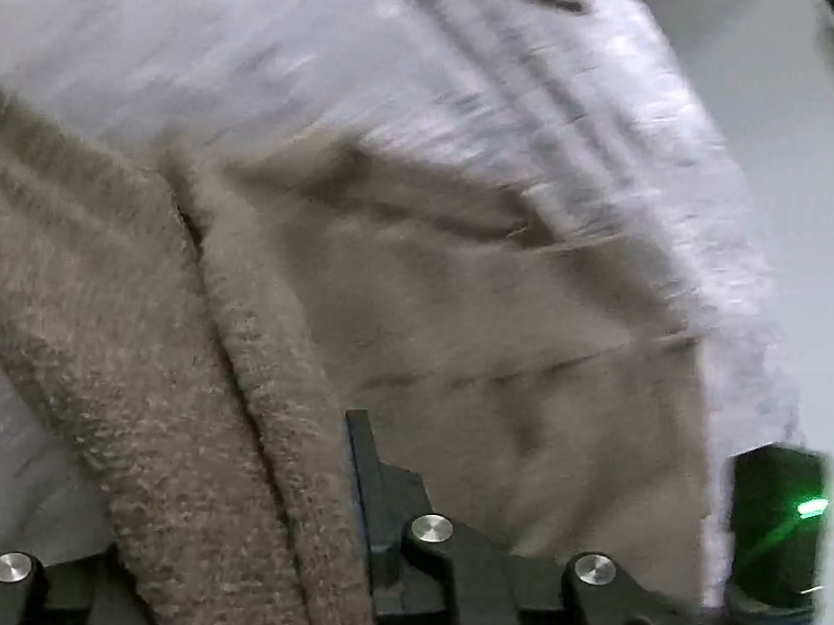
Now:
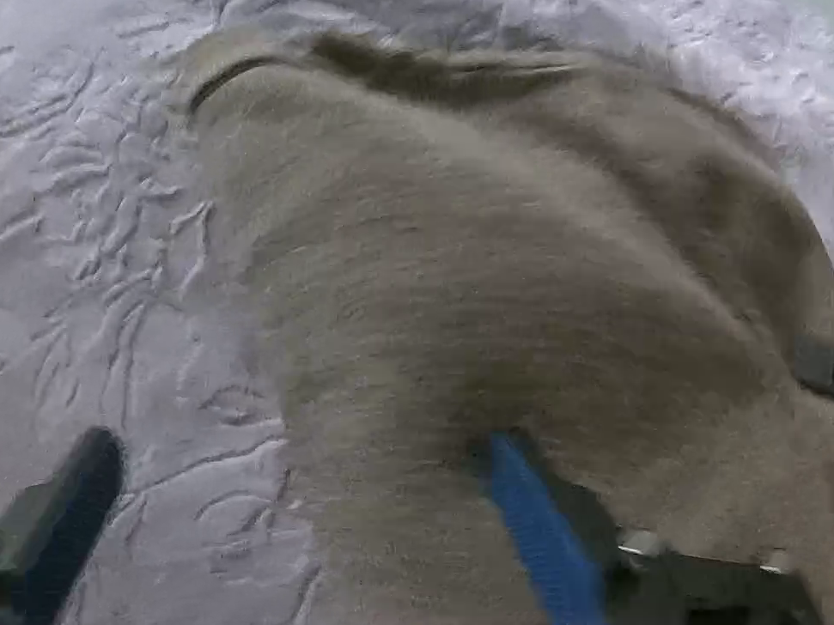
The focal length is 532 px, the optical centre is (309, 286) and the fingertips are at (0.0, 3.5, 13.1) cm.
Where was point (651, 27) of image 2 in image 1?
[665, 227]
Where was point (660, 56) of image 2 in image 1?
[662, 251]
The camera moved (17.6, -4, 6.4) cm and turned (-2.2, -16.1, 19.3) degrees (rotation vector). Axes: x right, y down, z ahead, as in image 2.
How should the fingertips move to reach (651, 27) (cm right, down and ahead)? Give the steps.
Same point in image 1: (665, 227)
Lens distortion: too large to triangulate
Estimated depth ≈ 21.4 cm
Right of the camera ≈ 18.1 cm
Down from the camera ≈ -13.8 cm
Offset = (right, down, depth) - fingertips = (18.1, -13.8, 21.4) - (0.0, 3.5, 13.1) = (18.1, -17.3, 8.3) cm
Would closing now pinch that exact spot? no
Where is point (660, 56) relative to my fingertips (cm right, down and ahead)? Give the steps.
Same point in image 1: (662, 251)
Lens distortion: too large to triangulate
Estimated depth ≈ 20.5 cm
Right of the camera ≈ 17.6 cm
Down from the camera ≈ -11.6 cm
Offset = (right, down, depth) - fingertips = (17.6, -11.6, 20.5) - (0.0, 3.5, 13.1) = (17.6, -15.1, 7.4) cm
Would closing now pinch that exact spot? no
